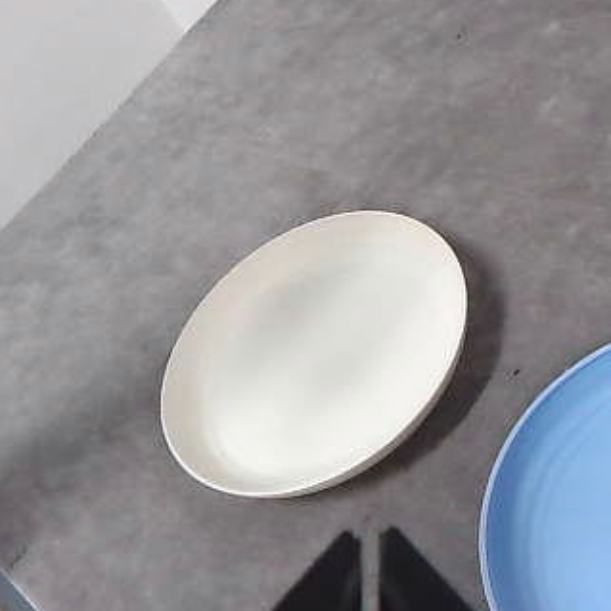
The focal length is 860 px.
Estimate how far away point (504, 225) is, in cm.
51.8
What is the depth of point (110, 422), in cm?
58.0
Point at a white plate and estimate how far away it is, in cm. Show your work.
Location: (322, 345)
Edges: (195, 476), (438, 234)
Apparent size = sqrt((438 - 195)**2 + (476 - 234)**2) = 343 px
Real size ~ 19.6 cm
Distance = focal length * real size / apparent size = 860 * 19.6 / 343 = 49.1 cm
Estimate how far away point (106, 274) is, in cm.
68.2
